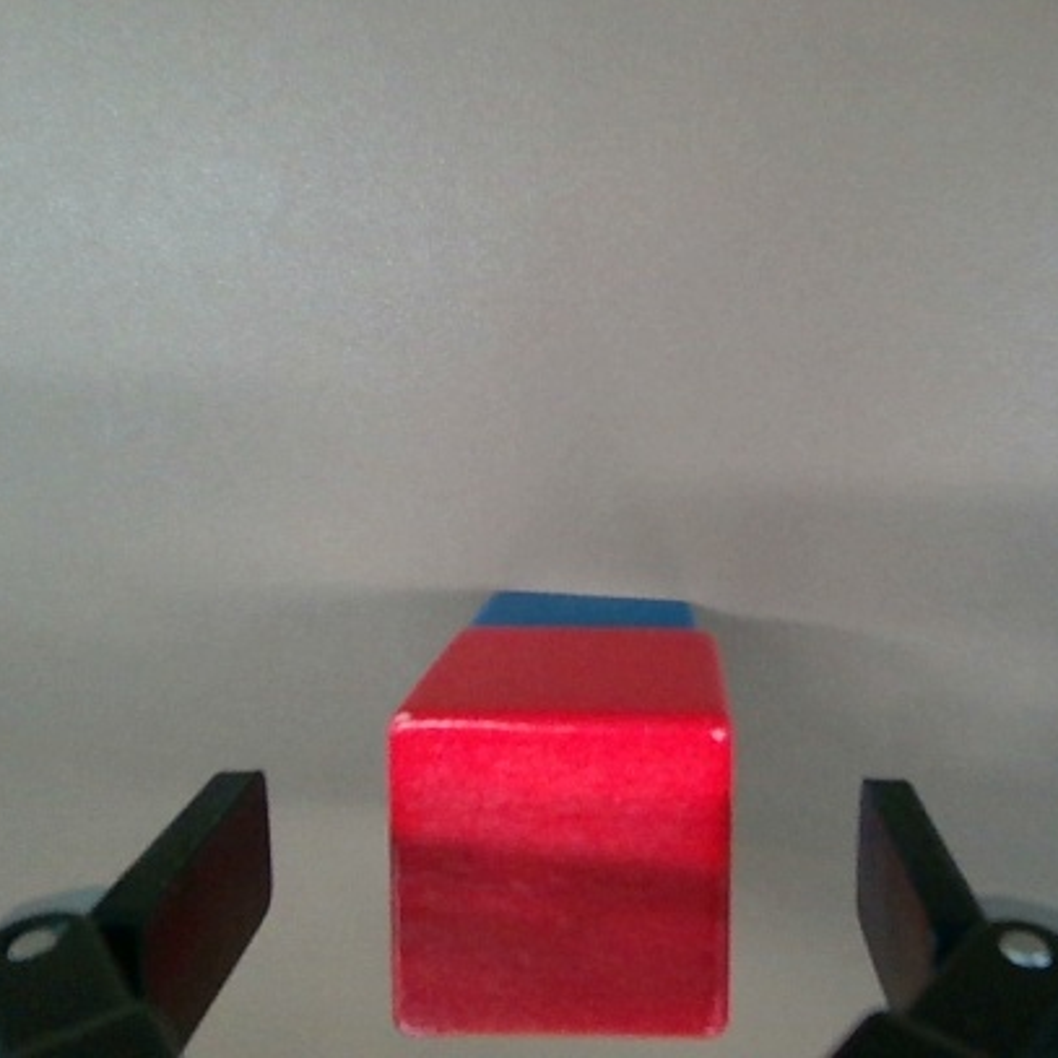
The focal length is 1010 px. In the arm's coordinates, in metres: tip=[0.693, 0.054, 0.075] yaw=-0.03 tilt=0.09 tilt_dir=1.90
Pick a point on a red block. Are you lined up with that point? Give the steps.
Red block: pixel (560, 864)
Where the gripper would land: (574, 804)
Gap right in the image ≈ -0.001 m
Gap up in the image ≈ -0.002 m
Image right, in the arm's axes = (cos(yaw), sin(yaw)) = (cos(-0.03), sin(-0.03)) = (1.000, -0.030)
Image up, in the arm's axes = (-sin(yaw), cos(yaw)) = (0.030, 1.000)
Move = gap right · image right + gap up · image up = -0.001 · (1.000, -0.030) + (-0.002) · (0.030, 1.000) = (-0.001, -0.002) m
New position = tip + move = (0.693, 0.054) + (-0.001, -0.002) = (0.692, 0.052) m
Distance to move = √((-0.001)² + (-0.002)²) = 0.002 m
Lined up (within 0.02 m)? 0.002 < 0.02, so yes
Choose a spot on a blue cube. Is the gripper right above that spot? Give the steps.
Blue cube: pixel (583, 612)
Where the gripper would land: (574, 804)
Gap right in the image ≈ -0.004 m
Gap up in the image ≈ 0.018 m
Image right, in the arm's axes = (cos(yaw), sin(yaw)) = (cos(-0.03), sin(-0.03)) = (1.000, -0.030)
Image up, in the arm's axes = (-sin(yaw), cos(yaw)) = (0.030, 1.000)
Move = gap right · image right + gap up · image up = -0.004 · (1.000, -0.030) + 0.018 · (0.030, 1.000) = (-0.003, 0.018) m
New position = tip + move = (0.693, 0.054) + (-0.003, 0.018) = (0.690, 0.072) m
Distance to move = √((-0.003)² + 0.018²) = 0.018 m
Lined up (within 0.02 m)? 0.018 < 0.02, so yes
